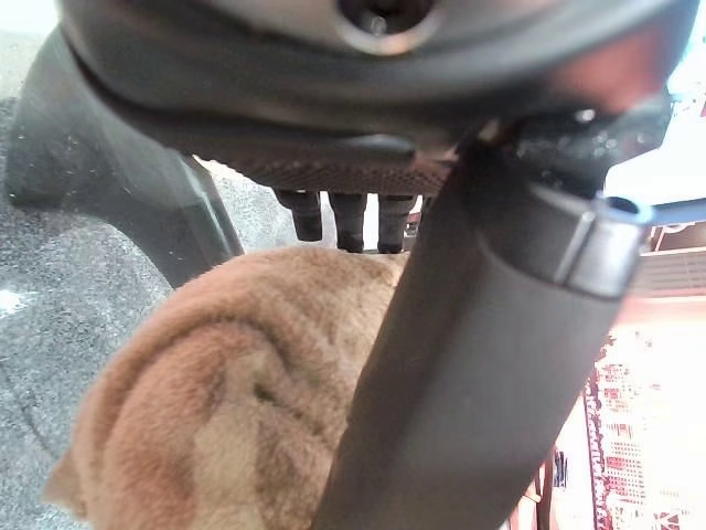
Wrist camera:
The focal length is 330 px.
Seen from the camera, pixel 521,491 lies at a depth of 7.5 centimeters.
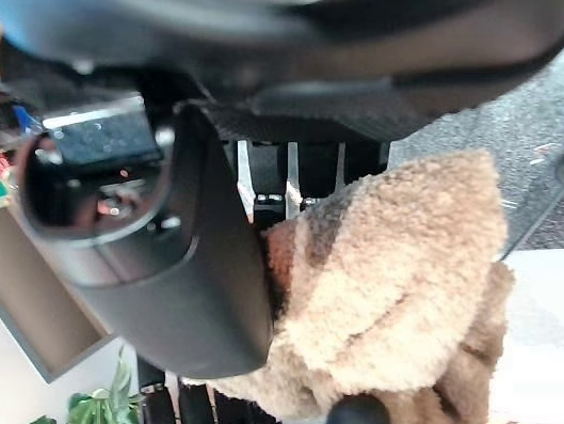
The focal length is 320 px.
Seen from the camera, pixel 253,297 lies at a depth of 8.4 centimeters.
